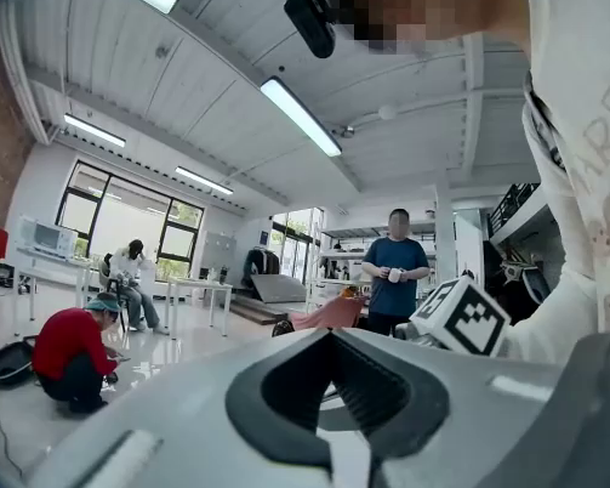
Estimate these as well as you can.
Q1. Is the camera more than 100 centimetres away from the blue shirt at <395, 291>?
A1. yes

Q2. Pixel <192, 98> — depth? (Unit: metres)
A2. 1.745 metres

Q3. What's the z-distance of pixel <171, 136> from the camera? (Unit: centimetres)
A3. 238.6 centimetres

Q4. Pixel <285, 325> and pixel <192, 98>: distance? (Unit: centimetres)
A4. 306.0 centimetres

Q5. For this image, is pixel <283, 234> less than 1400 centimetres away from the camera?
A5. yes

